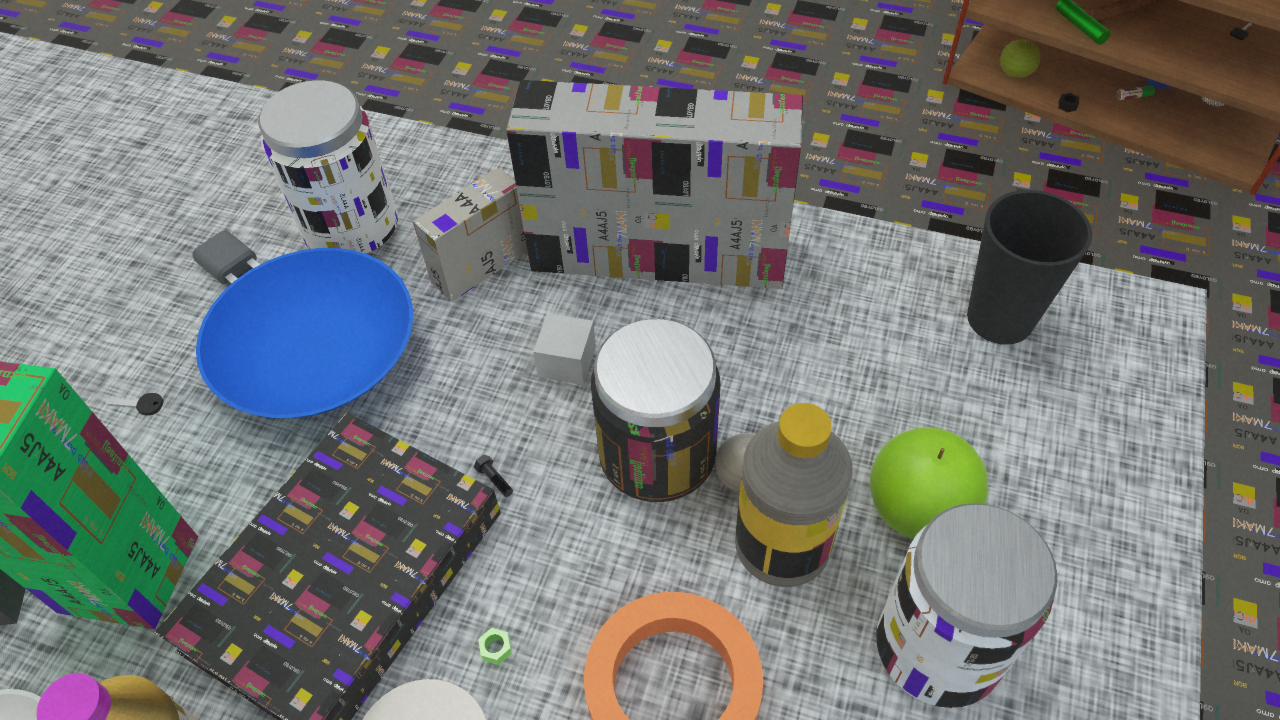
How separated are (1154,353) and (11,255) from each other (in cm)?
96.6

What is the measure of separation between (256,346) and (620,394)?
34.1 centimetres

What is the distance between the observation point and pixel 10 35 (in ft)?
3.555

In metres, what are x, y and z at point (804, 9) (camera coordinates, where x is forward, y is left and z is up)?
(2.114, -0.342, 0.729)

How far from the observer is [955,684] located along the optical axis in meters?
0.602

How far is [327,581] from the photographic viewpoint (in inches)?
26.25

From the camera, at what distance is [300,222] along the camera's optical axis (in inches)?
33.45

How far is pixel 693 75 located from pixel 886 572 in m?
1.482

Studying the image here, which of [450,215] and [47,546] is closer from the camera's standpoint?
[47,546]

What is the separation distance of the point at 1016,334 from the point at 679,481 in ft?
0.981

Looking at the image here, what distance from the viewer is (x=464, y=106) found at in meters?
1.965

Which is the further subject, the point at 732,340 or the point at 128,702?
the point at 732,340

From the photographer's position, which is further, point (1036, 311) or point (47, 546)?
point (1036, 311)

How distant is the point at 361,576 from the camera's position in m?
0.668

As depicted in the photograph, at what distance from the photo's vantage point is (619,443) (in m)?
0.677

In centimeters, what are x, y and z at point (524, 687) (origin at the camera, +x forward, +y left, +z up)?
(65.8, 7.5, -21.2)

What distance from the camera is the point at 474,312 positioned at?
842 millimetres
